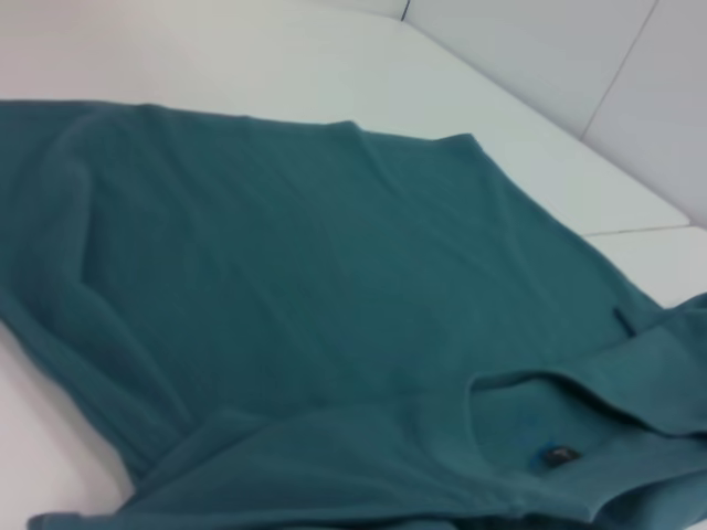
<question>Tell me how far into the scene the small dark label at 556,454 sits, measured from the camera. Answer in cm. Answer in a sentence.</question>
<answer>The small dark label at 556,454 sits 35.0 centimeters from the camera.</answer>
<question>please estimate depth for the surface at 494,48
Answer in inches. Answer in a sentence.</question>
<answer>The estimated depth of the surface at 494,48 from the camera is 39.2 inches.</answer>
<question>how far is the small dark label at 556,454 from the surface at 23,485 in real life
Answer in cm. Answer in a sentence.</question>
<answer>The distance of the surface at 23,485 from the small dark label at 556,454 is about 24.9 centimeters.</answer>
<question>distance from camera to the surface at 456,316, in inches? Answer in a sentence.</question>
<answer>The depth of the surface at 456,316 is 17.0 inches.</answer>
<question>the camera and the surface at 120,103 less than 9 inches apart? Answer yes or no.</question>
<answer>no</answer>
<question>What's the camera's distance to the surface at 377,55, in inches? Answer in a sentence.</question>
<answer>The surface at 377,55 is at a depth of 35.0 inches.</answer>
